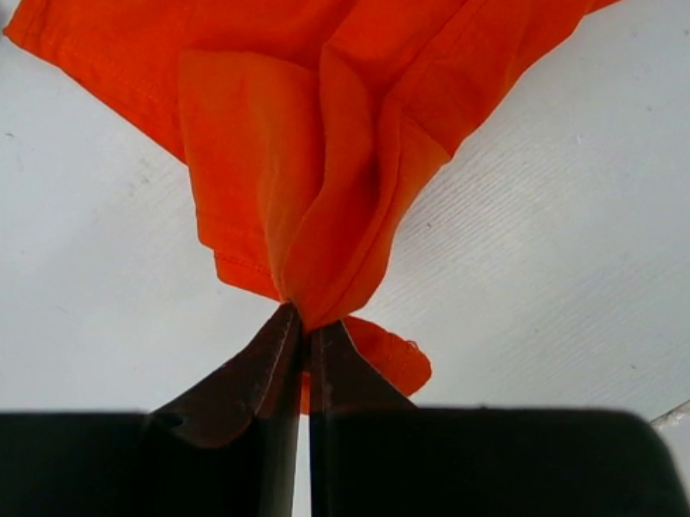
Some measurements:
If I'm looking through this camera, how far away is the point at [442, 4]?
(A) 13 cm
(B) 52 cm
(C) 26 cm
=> C
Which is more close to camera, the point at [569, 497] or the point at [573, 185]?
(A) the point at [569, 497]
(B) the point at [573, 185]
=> A
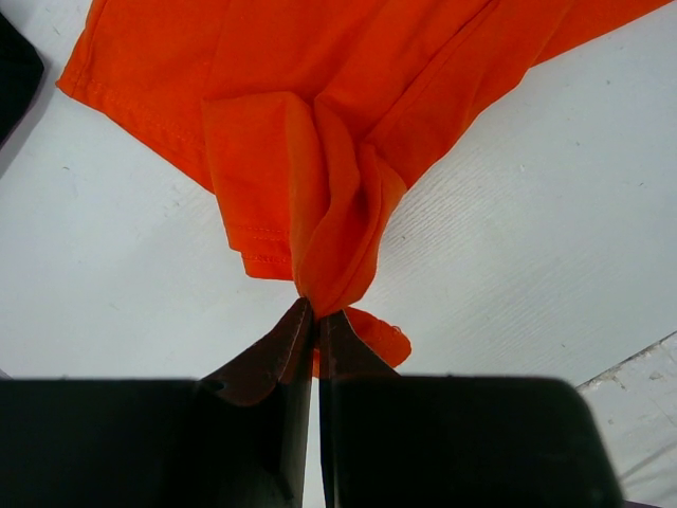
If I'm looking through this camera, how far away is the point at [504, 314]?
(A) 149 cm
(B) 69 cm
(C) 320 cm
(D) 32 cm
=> D
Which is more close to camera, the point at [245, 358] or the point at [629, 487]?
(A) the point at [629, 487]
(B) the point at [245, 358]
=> B
